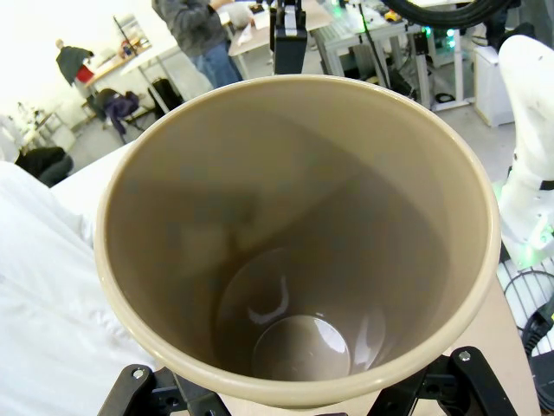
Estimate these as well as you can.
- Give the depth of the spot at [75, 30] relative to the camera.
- 9.9 feet.
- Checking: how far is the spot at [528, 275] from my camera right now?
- Roughly 1.7 feet.
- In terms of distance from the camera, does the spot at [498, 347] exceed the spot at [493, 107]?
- no
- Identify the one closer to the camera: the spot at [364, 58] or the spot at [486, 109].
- I'd say the spot at [486, 109].
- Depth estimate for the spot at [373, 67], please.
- I'd say 7.1 feet.
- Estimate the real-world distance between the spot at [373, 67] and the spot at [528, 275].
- Just about 7.0 feet.
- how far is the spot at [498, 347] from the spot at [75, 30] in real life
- 16.5 feet
